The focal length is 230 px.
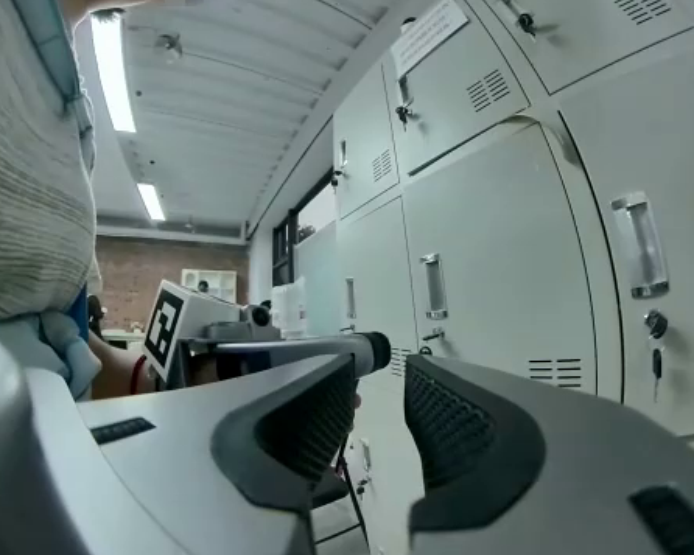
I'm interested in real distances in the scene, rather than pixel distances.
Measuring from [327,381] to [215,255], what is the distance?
490.4 cm

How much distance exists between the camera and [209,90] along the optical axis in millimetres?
1473

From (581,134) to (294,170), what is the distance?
265.7cm

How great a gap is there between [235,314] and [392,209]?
0.384 metres

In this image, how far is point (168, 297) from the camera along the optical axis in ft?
0.540

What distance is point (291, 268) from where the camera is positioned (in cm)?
350.2

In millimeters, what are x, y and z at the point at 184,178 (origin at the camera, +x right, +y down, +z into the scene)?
(-2208, -1224, 2689)

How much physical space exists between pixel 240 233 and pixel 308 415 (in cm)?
460.9

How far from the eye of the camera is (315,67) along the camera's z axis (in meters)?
1.376

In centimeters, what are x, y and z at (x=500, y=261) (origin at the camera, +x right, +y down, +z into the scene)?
(21.0, -1.6, 28.3)

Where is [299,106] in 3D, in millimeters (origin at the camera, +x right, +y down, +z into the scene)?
(-479, -1516, 1784)

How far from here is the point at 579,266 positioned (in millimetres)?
196

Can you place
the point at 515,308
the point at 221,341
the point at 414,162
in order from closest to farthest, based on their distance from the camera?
the point at 221,341 < the point at 515,308 < the point at 414,162

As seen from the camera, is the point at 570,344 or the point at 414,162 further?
the point at 414,162

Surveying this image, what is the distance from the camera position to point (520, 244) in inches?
10.13

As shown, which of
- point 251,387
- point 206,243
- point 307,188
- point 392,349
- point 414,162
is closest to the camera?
point 251,387

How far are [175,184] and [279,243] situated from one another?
1.878 meters

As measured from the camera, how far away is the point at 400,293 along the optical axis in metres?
0.468

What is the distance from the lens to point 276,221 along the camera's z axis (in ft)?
12.863

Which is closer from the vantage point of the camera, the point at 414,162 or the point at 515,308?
the point at 515,308

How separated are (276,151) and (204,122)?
0.846 meters

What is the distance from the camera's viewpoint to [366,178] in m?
0.564

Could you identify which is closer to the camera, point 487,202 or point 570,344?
point 570,344
